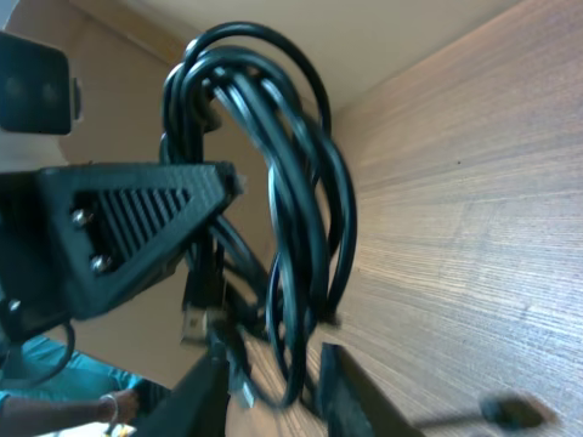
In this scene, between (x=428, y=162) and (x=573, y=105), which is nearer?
(x=573, y=105)

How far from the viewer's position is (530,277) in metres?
0.305

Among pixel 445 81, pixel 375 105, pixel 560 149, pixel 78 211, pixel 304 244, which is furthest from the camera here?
pixel 375 105

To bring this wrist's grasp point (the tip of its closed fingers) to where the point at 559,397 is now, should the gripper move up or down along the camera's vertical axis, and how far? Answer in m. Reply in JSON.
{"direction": "down", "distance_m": 0.076}

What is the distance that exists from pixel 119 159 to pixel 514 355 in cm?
86.5

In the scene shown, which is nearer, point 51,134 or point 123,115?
point 51,134

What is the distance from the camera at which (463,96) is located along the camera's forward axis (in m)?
0.507

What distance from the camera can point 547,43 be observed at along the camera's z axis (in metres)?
0.412

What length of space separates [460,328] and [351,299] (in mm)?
190

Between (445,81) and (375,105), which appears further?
(375,105)

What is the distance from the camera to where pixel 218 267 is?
6.38 inches

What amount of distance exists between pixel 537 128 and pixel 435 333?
0.212 metres

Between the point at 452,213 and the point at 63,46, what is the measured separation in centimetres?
90.5

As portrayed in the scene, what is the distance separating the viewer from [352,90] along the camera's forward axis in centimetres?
86.4

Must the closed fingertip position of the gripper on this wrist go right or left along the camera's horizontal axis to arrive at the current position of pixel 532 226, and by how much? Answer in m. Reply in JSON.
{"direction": "right", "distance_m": 0.199}

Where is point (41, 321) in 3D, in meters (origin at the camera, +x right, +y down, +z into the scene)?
(-0.102, 0.042, 0.157)

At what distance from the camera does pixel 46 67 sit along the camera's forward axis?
17.7 cm

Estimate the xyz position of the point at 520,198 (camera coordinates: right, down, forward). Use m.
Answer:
(0.200, -0.018, 0.349)

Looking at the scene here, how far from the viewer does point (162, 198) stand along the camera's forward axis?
0.511ft

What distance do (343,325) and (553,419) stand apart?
277 millimetres

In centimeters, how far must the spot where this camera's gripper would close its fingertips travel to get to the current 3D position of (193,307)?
7.4

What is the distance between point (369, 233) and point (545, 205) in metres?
0.254

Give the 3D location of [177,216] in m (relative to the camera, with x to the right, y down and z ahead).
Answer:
(-0.045, -0.001, 0.155)

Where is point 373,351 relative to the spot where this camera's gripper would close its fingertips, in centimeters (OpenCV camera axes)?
(9.1, 10.8, 33.1)

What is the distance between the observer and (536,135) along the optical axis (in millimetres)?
367

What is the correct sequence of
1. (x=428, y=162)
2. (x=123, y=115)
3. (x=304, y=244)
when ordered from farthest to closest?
(x=123, y=115)
(x=428, y=162)
(x=304, y=244)

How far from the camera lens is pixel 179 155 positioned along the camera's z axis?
15.7cm
